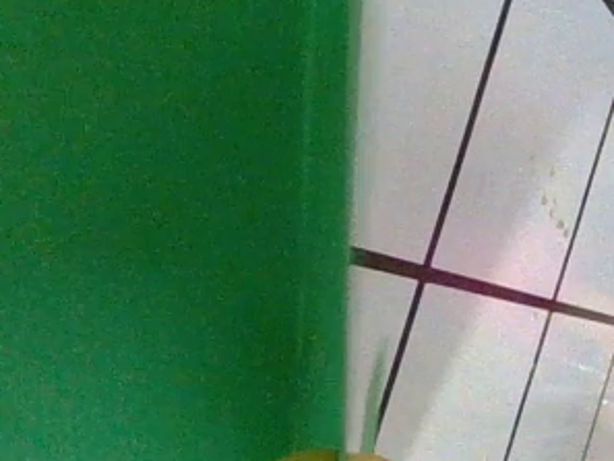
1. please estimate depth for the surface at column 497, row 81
21.2 cm
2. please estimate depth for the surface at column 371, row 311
19.2 cm
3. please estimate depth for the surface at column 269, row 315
15.5 cm
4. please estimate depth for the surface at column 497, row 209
23.3 cm
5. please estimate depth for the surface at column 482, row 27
19.9 cm
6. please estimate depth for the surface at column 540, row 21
22.3 cm
